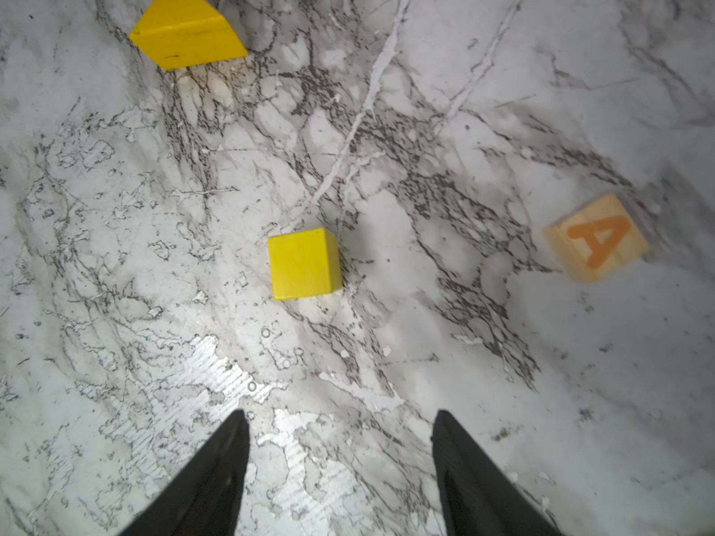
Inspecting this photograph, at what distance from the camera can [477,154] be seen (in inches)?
6.46

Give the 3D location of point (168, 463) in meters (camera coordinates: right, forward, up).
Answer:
(-0.116, 0.181, -0.112)

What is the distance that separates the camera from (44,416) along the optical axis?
190 mm

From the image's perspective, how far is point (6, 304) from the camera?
194mm

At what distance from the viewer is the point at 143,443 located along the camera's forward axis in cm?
18.3

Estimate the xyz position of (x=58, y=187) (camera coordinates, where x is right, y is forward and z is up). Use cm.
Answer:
(-20.2, 19.0, 5.1)

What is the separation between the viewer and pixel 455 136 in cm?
16.5

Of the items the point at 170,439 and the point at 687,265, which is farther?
the point at 170,439

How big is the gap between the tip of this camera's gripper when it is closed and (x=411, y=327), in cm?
8.1

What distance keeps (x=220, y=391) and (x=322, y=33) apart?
0.209 metres

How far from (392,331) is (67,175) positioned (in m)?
0.234

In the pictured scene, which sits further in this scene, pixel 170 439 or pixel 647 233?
pixel 170 439

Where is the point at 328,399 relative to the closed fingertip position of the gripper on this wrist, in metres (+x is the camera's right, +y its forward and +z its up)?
(-0.011, 0.076, -0.022)

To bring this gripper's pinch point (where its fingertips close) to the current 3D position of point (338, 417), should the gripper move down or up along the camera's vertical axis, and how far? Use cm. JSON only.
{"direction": "down", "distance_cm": 3.1}

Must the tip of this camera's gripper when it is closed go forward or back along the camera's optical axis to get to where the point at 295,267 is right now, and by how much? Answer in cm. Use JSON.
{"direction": "forward", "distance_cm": 4.8}

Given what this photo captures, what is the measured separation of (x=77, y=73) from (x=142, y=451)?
0.780 ft

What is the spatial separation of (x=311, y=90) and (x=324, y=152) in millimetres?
36

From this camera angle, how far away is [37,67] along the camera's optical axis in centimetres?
19.2

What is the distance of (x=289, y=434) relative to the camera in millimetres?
174

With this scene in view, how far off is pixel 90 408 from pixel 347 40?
26.8 cm

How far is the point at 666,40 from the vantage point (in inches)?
6.11

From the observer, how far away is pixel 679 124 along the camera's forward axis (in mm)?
155

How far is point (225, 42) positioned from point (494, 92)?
0.501ft

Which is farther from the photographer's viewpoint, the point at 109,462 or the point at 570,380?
the point at 109,462

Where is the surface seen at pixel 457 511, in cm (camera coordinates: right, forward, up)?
(2.6, 8.2, -5.9)
